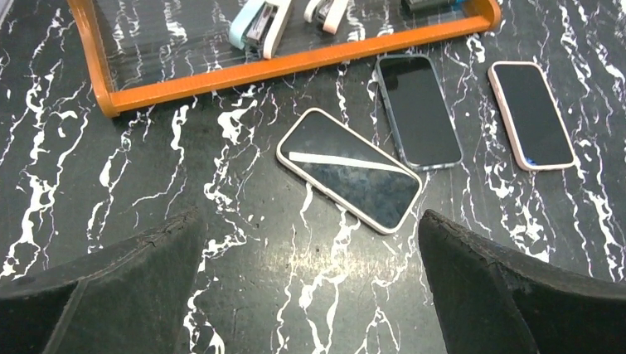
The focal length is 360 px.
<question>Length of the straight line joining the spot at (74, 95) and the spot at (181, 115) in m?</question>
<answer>About 0.111 m.</answer>
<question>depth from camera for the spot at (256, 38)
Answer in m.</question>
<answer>About 0.379 m from the camera.</answer>
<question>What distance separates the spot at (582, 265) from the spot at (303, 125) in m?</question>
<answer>About 0.346 m, straight-line.</answer>
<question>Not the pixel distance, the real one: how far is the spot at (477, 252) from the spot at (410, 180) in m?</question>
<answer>Around 0.297 m.</answer>
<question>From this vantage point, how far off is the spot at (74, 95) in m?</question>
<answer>Estimated at 0.368 m.</answer>
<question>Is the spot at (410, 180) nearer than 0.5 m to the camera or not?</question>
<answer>yes</answer>
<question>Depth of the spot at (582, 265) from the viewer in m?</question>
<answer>Its depth is about 0.392 m.</answer>
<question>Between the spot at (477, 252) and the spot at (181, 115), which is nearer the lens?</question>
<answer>The spot at (477, 252).</answer>
